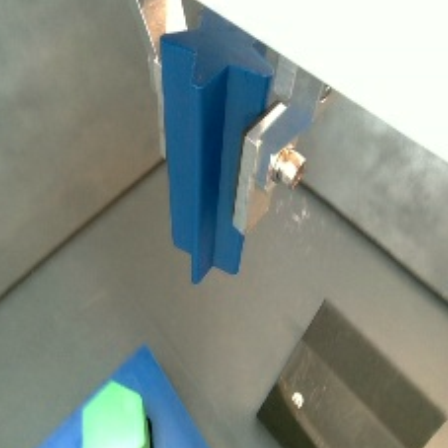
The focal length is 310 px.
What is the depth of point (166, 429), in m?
0.235
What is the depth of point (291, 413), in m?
0.236
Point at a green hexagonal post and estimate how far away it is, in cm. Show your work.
Position in the image: (115, 435)
Edges: (83, 434), (149, 434)
Span in the image = 149 - 83 = 66 px
True span ≈ 3.9 cm
Distance from the camera = focal length · true span / span in the image = 310 · 3.9 / 66 = 18.3 cm
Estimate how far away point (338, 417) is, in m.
0.285
